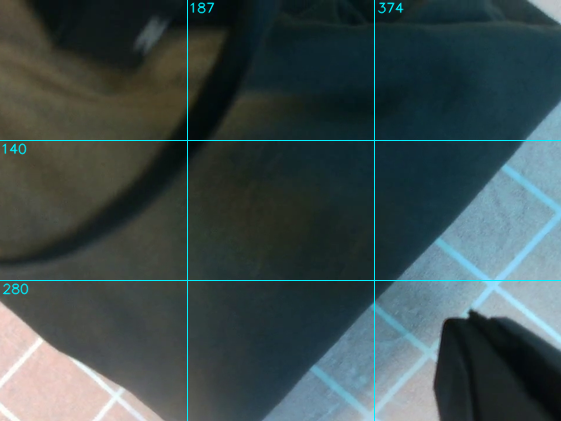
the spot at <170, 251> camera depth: 22.4 cm.
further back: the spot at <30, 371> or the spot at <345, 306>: The spot at <30, 371>.
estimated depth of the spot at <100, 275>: 23.3 cm.
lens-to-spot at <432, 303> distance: 22.4 cm.
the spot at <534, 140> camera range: 21.2 cm.
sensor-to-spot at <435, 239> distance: 21.3 cm.
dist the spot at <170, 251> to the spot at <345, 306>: 7.7 cm.
